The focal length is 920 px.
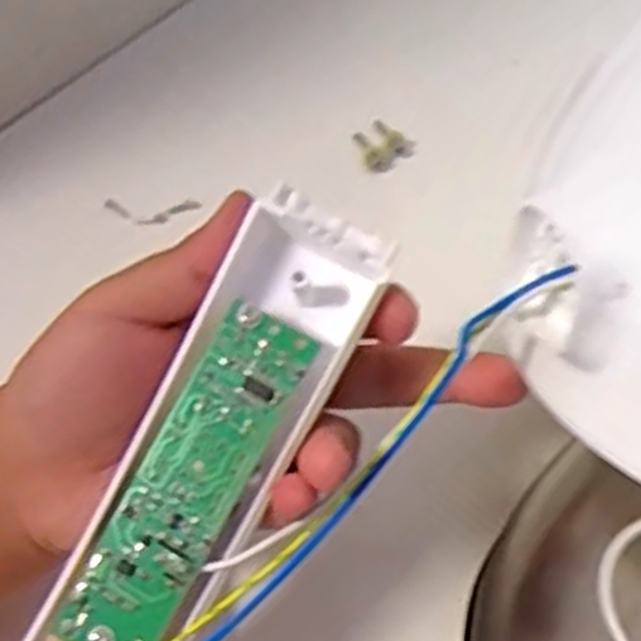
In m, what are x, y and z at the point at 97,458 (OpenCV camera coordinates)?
(-0.065, 0.041, 0.268)

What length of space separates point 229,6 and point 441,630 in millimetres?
374

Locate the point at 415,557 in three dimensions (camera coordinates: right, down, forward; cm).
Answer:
(3.4, 8.5, 32.0)

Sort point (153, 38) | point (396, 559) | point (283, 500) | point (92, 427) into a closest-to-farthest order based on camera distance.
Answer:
1. point (283, 500)
2. point (92, 427)
3. point (396, 559)
4. point (153, 38)

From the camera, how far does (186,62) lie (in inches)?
20.45

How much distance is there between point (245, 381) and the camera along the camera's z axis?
25.2 cm

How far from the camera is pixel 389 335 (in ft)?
0.833

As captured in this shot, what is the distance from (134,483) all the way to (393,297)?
0.088 metres

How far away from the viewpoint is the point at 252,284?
0.266 metres

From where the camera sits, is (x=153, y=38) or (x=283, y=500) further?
(x=153, y=38)

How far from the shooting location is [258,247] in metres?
0.264

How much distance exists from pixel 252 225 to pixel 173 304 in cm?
3.2

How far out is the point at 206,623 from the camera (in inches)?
9.48

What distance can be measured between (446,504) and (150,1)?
34.7 centimetres

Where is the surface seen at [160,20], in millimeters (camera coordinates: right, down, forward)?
(-85, -159, 537)

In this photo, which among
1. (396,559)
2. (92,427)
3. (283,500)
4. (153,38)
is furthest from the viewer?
(153,38)

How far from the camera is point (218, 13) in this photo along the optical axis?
538 mm

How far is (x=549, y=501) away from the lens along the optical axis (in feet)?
0.929

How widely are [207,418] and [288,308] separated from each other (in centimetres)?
4.0

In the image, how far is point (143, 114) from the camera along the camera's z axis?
1.711 ft

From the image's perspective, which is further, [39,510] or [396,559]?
[396,559]

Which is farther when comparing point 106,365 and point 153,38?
point 153,38
